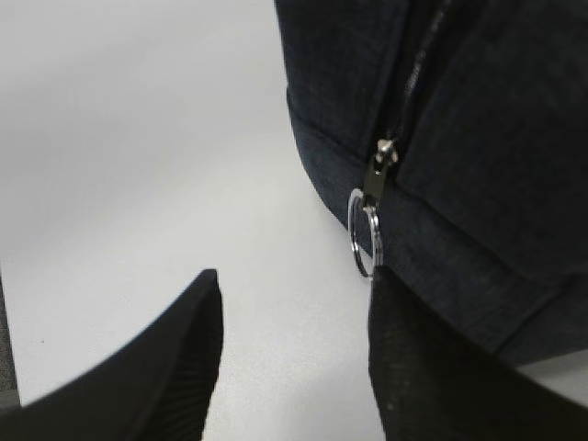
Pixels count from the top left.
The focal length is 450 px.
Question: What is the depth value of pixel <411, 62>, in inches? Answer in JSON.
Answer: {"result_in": 4.0}

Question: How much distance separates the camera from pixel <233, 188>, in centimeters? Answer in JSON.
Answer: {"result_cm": 25.4}

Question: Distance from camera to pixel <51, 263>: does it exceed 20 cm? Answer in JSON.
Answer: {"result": true}

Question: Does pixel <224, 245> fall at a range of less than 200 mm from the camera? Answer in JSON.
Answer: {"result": false}

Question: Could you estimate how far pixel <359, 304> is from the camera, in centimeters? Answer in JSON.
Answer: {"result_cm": 21.3}

